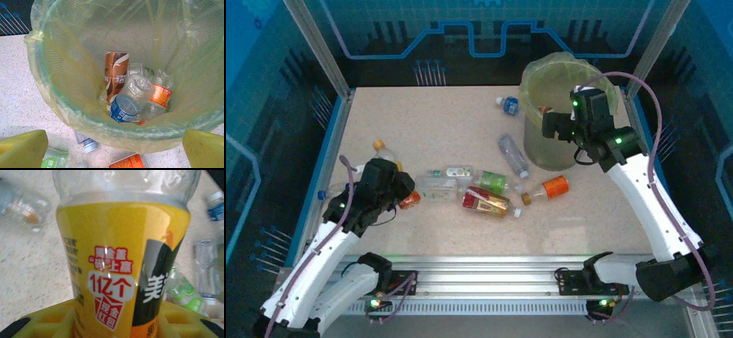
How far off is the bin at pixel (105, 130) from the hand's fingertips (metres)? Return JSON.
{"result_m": 0.023}
